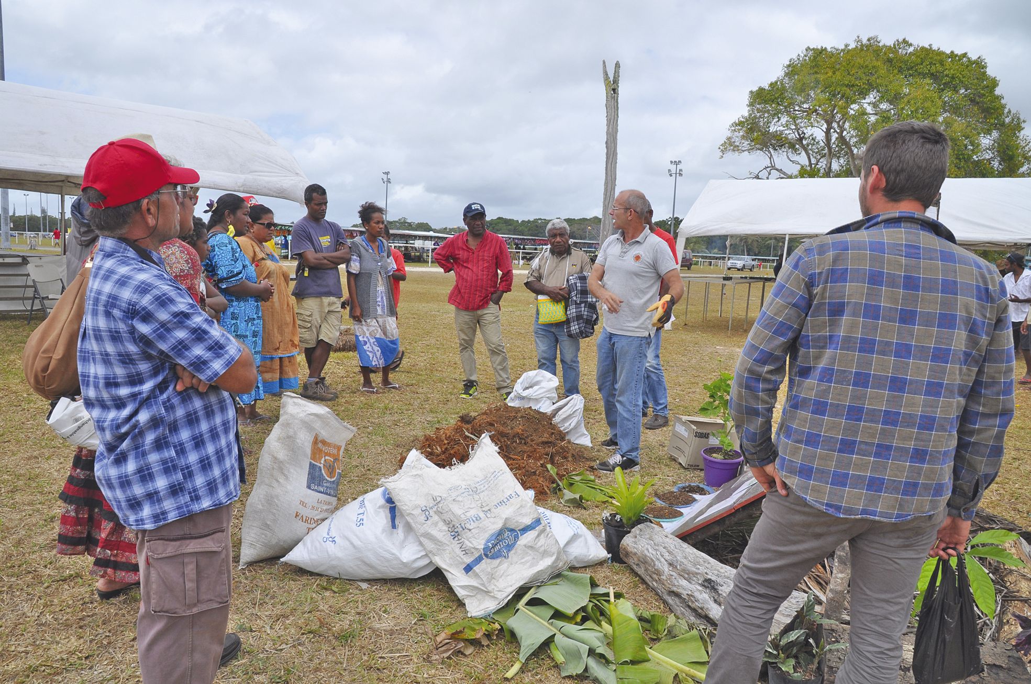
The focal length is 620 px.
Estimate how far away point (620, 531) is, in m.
3.22
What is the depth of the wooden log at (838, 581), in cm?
230.7
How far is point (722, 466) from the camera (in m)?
4.11
